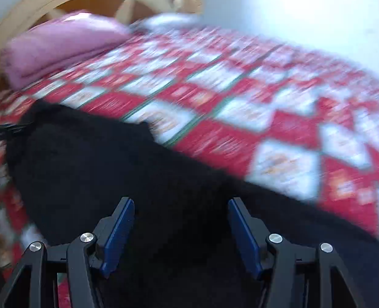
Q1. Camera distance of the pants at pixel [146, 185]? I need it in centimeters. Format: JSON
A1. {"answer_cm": 16.0}

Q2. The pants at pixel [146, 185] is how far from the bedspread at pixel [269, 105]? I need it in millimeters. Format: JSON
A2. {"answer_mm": 256}

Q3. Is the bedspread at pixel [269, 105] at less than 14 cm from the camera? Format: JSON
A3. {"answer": false}

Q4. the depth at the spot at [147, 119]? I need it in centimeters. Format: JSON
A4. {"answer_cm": 25.1}

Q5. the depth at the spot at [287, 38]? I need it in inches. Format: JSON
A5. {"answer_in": 64.9}

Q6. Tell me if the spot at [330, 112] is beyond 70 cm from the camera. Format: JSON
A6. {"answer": false}

